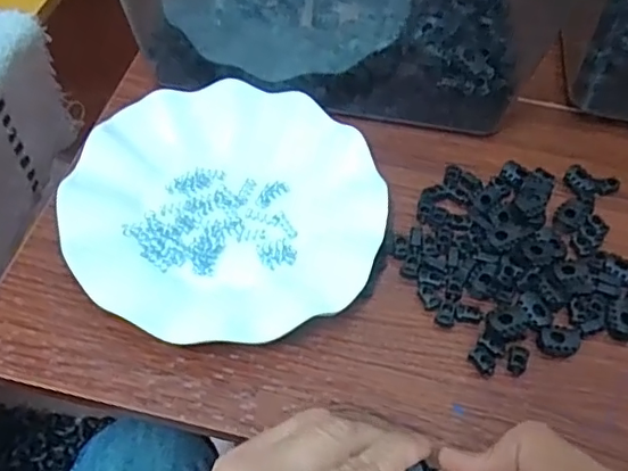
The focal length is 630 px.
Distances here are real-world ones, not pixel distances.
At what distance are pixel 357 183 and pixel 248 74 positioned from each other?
0.367 ft

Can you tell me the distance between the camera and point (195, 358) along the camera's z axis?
1.124ft

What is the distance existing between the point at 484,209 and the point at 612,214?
0.085 m

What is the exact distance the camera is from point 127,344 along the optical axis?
34.5 cm

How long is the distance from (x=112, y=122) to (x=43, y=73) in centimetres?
20.4

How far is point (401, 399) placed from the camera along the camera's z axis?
0.336 meters

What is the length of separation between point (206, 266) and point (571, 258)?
0.712ft

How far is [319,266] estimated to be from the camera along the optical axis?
365 millimetres

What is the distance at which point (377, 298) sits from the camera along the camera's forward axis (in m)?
0.366

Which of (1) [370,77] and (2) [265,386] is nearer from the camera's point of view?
(2) [265,386]

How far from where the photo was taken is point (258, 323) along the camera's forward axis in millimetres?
340

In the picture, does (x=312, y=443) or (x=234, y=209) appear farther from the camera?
(x=234, y=209)

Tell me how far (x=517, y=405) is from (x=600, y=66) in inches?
9.27

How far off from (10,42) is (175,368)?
0.326m

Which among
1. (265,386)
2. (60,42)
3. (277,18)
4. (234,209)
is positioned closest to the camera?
(265,386)

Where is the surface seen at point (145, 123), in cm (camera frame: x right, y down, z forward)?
(-10.8, -7.2, 40.7)

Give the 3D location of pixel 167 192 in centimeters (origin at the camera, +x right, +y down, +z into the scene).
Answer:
(-9.0, -2.6, 39.3)

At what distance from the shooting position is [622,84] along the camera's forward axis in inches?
16.73

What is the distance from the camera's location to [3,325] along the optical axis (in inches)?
13.59

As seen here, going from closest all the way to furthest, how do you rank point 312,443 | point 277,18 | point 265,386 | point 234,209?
point 312,443 < point 265,386 < point 234,209 < point 277,18

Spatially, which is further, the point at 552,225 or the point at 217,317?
the point at 552,225

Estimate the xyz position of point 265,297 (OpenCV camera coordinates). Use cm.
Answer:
(-2.7, 3.4, 35.3)

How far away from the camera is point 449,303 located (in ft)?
1.189
